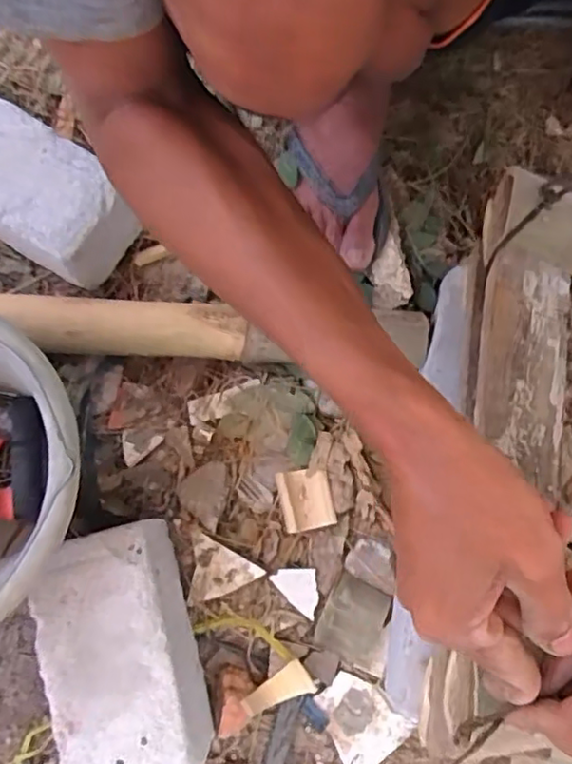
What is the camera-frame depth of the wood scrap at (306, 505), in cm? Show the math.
Edge pixels: (299, 469), (313, 530)
True size across the line of sight ≈ 6.0 cm
Size in pixels = √((313 − 299)² + (530 − 469)²) = 63 px
Focal length ≈ 640 px
Depth = focal length × true size / size in pixels = 640 × 6.0 / 63 = 61.0 cm
